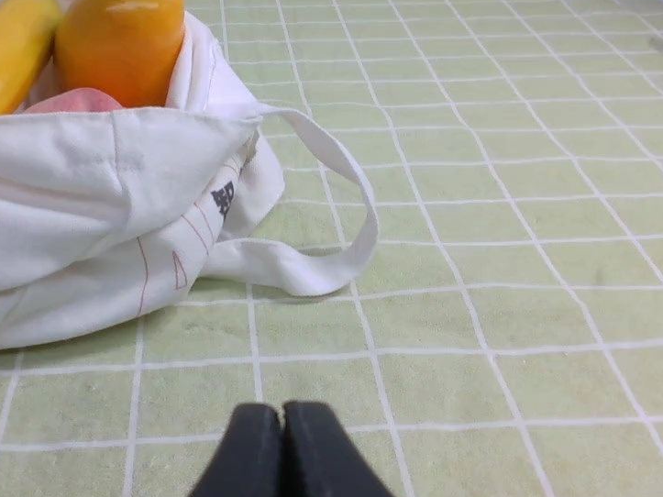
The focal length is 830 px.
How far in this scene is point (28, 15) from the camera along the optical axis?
402 millimetres

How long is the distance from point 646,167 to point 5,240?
1.202ft

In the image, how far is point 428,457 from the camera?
1.028 feet

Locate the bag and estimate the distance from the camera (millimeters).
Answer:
(18,216), 287 millimeters

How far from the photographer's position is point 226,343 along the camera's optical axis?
1.169ft

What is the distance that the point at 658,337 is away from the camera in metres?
0.376

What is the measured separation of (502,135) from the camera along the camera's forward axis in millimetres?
524

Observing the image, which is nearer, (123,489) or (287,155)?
(123,489)

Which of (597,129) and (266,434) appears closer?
(266,434)

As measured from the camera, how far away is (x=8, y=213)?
0.937ft

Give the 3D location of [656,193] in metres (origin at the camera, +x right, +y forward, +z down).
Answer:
(0.177, 0.476, -0.030)

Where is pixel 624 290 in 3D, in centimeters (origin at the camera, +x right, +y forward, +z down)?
(13.6, 40.2, 1.9)

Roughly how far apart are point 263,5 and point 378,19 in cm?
9.8

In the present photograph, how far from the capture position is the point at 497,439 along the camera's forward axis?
1.058ft

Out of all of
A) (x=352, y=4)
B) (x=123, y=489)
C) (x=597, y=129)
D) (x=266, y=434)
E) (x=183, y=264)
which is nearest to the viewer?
(x=266, y=434)

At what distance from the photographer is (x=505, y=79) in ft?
1.944

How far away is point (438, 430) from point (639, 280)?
146mm

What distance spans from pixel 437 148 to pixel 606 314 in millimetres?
161
